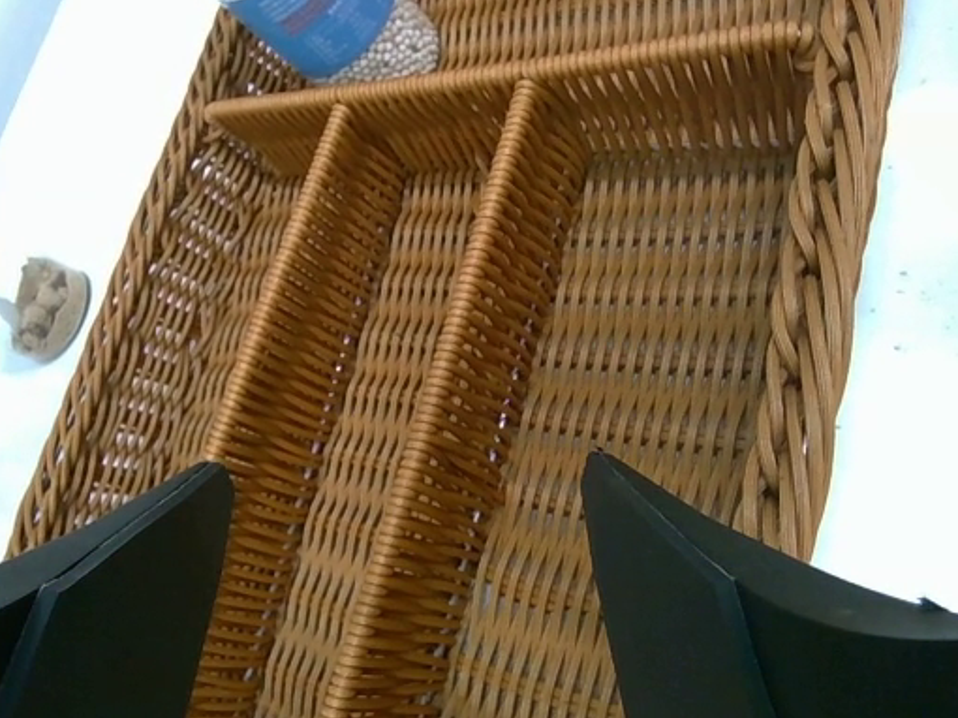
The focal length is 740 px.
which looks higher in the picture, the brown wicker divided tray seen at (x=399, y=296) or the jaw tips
The brown wicker divided tray seen at (x=399, y=296).

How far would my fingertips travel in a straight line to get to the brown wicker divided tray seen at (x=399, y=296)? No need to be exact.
17 cm.

